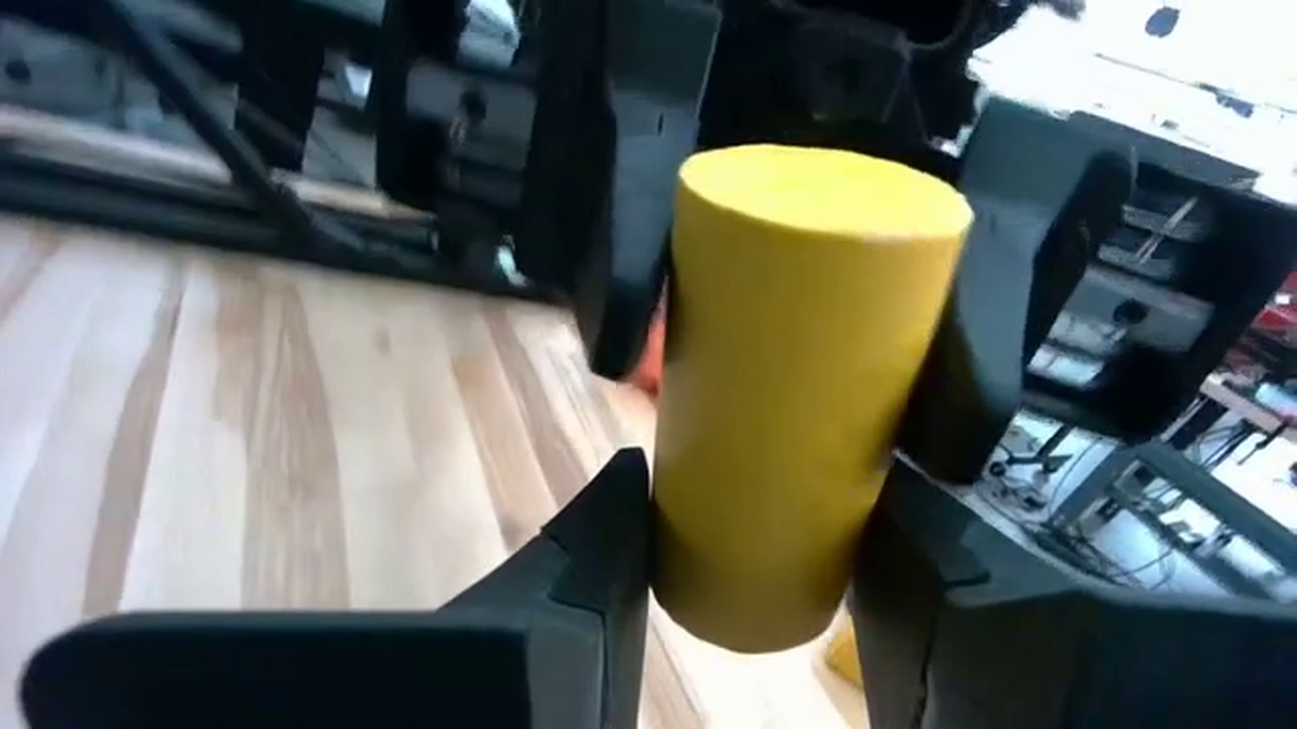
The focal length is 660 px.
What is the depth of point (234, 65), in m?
0.763
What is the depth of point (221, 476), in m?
0.350
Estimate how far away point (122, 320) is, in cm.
41.1
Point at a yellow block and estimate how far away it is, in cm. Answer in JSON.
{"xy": [817, 233], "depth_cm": 6.5}
